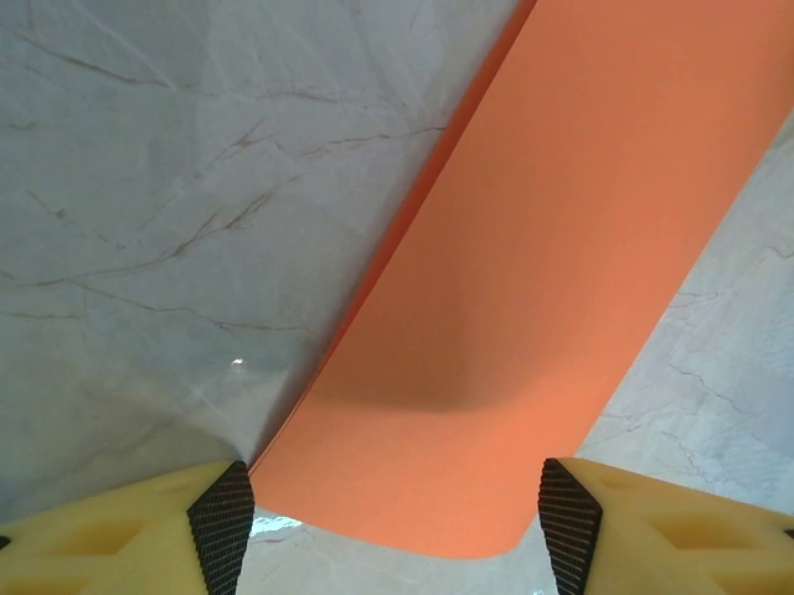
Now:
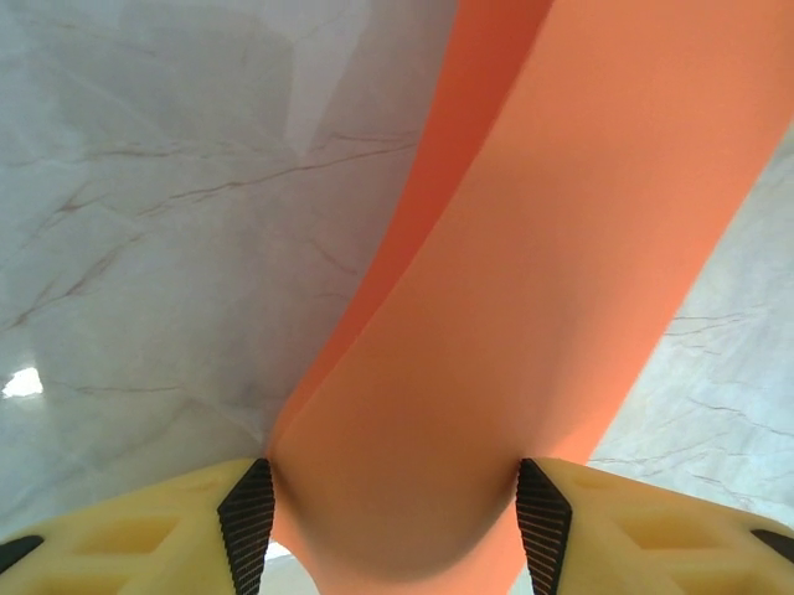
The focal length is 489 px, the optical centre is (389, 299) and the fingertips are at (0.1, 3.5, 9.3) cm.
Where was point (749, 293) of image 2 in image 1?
[724, 275]
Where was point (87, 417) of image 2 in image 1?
[218, 352]
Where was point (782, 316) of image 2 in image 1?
[740, 297]
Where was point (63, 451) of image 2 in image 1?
[191, 386]
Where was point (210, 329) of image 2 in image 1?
[336, 272]
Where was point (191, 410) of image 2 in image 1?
[303, 352]
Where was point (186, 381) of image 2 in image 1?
[306, 321]
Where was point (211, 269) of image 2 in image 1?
[349, 215]
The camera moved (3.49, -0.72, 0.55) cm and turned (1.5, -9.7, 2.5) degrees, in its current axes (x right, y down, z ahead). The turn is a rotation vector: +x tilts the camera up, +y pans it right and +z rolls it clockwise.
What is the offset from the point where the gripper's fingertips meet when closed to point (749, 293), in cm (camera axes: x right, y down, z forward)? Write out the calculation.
Match in image 1: (724, 275)
Lens distortion: small
Corrected for the turn = (724, 275) rotated by (-1.5, 9.7, -2.5) degrees = (861, 267)
Disparity in x = 861 - 749 = 112 px
Pixels from centre = 861 - 389 = 472 px
Depth = (focal length * move right - pixels from centre * move ahead) / disparity = (489 * 3.49 - 472 * 0.55) / 112 = (1706.61 - 259.6) / 112 = 1447.01 / 112 = 12.9 cm
Right of the camera = (x - centre x) * depth / focal length = (749 - 389) * 12.9 / 489 = 9.5 cm
Down from the camera = (y - centre y) * depth / focal length = (293 - 299) * 12.9 / 489 = -0.2 cm
Offset = (right, down, depth) - fingertips = (9.5, -0.2, 12.9) - (0.1, 3.5, 9.3) = (9.4, -3.7, 3.6) cm
Between the fingers? no
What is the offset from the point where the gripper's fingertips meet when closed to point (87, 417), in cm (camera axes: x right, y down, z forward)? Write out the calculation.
Match in image 1: (218, 352)
Lens distortion: small
Corrected for the turn = (218, 352) rotated by (-1.5, 9.7, -2.5) degrees = (309, 368)
Disparity in x = 309 - 87 = 222 px
Pixels from centre = 309 - 389 = -80 px
Depth = (focal length * move right - pixels from centre * move ahead) / disparity = (489 * 3.49 - (-80) * 0.55) / 222 = (1706.61 - (-44)) / 222 = 1750.61 / 222 = 7.9 cm
Right of the camera = (x - centre x) * depth / focal length = (87 - 389) * 7.9 / 489 = -4.9 cm
Down from the camera = (y - centre y) * depth / focal length = (417 - 299) * 7.9 / 489 = 1.9 cm
Offset = (right, down, depth) - fingertips = (-4.9, 1.9, 7.9) - (0.1, 3.5, 9.3) = (-5.0, -1.6, -1.4) cm
Between the fingers? no
